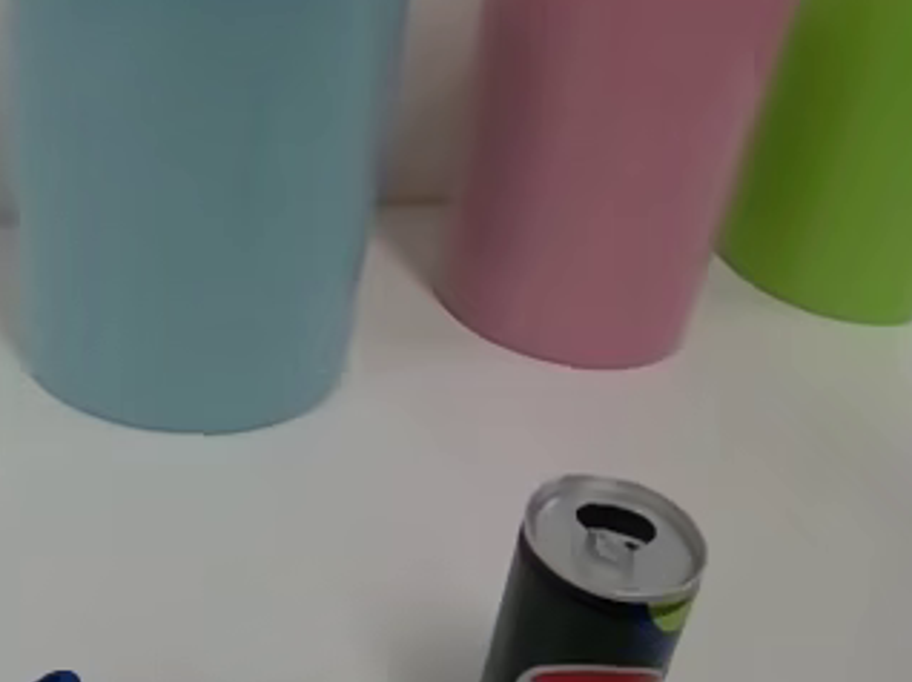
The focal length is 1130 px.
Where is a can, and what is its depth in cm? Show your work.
Pixel: (589, 660)
Edges: (490, 636), (662, 681)
Apparent span = sqrt((662 - 490)^2 + (681 - 636)^2) = 178 px
Actual span: about 5.1 cm
Depth = focal length * actual span / apparent span = 1130 * 5.1 / 178 = 32.4 cm
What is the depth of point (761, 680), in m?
0.43
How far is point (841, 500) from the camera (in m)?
0.54
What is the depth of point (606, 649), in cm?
30.3
